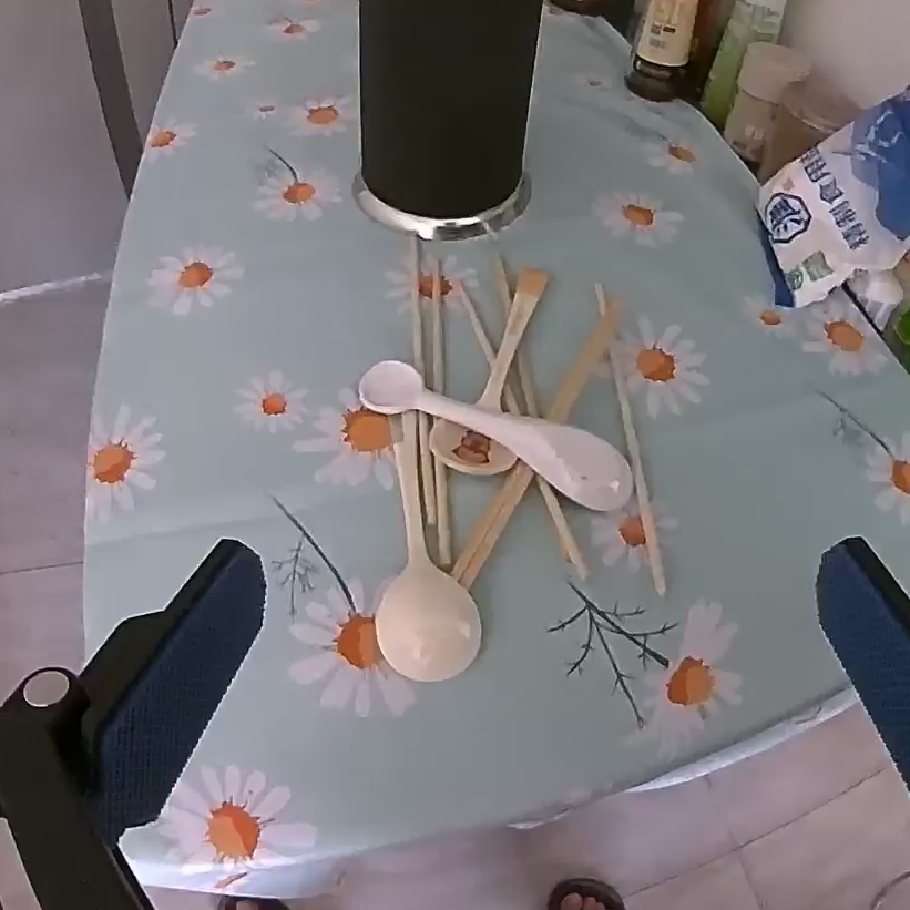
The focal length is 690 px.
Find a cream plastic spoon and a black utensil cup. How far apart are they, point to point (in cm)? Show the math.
Cream plastic spoon: at (572, 458), depth ≈ 30.3 cm
Black utensil cup: at (448, 12), depth ≈ 31.7 cm
Gap in the image plane ≈ 22.9 cm
Depth gap = 31.7 - 30.3 = 1.4 cm
Straight-line distance = sqrt(gap in the image plane^2 + depth gap^2) = sqrt(22.9^2 + 1.4^2) = 22.9 cm
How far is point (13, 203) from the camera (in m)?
1.237
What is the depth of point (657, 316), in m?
0.397
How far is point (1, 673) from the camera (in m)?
0.869
